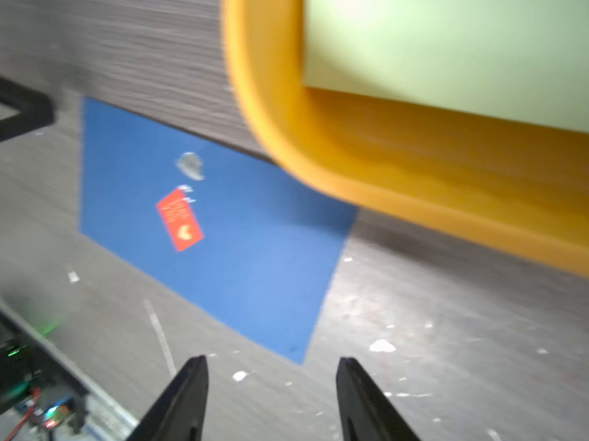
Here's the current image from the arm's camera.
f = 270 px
Q: The spot at pixel (232, 173) — depth?
[A] 287 mm
[B] 497 mm
[C] 95 mm
[D] 165 mm
A: D
Q: How distant is the spot at pixel (226, 381) from the spot at pixel (196, 339)?
[A] 38 mm
[B] 25 mm
A: A
Q: Pick the farther one: the spot at pixel (171, 69) or the spot at pixel (196, 339).
[A] the spot at pixel (171, 69)
[B] the spot at pixel (196, 339)
A: B
Q: Which lies at the greater depth: the spot at pixel (226, 381) or the spot at pixel (88, 429)?
[A] the spot at pixel (226, 381)
[B] the spot at pixel (88, 429)
A: B
Q: What's the distance from my viewpoint to the spot at pixel (341, 305)?
[A] 74 mm
[B] 157 mm
A: B
Q: Along the viewing direction, how far away is the spot at pixel (144, 183)?
[A] 194 mm
[B] 102 mm
A: A
Q: Estimate how far the spot at pixel (341, 305) lies from the spot at pixel (144, 183) in the physical scene.
[A] 76 mm
[B] 35 mm
[C] 162 mm
A: C
